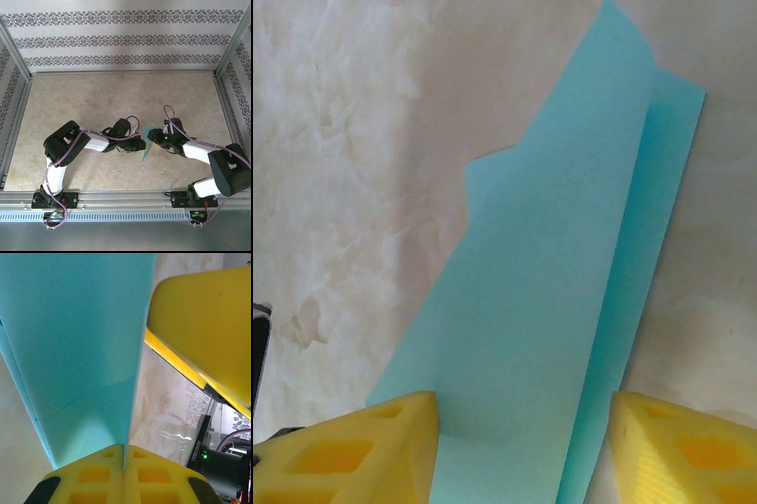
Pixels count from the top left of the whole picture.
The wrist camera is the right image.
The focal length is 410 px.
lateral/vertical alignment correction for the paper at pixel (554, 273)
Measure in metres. Right: 0.006 metres; up: 0.030 metres
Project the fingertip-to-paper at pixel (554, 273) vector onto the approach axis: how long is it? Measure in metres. About 0.011 metres
